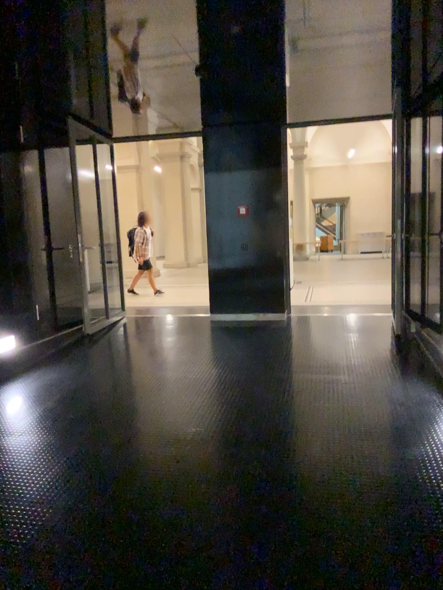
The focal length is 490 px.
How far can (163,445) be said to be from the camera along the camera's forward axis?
3189mm

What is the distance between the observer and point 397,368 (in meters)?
4.31

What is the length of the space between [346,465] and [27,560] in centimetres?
172

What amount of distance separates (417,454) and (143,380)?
2416mm

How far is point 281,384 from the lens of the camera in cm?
411

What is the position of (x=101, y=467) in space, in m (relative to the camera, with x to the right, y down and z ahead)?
(-0.73, 1.05, 2.95)

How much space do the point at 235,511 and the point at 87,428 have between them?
4.77 feet

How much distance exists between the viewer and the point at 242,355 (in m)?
4.93

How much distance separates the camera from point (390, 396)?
12.3 feet

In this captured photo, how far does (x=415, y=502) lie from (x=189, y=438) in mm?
1441

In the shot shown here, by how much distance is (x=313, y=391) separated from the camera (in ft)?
12.9

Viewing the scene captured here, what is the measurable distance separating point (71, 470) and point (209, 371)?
1.83 metres

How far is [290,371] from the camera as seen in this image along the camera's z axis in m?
4.43

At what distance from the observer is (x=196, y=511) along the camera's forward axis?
2.48 m

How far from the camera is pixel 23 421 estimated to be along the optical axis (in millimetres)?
3666

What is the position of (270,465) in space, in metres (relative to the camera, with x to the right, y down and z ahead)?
(0.28, 1.01, 2.88)

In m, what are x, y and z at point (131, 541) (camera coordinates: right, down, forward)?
(-0.42, 1.16, 2.29)
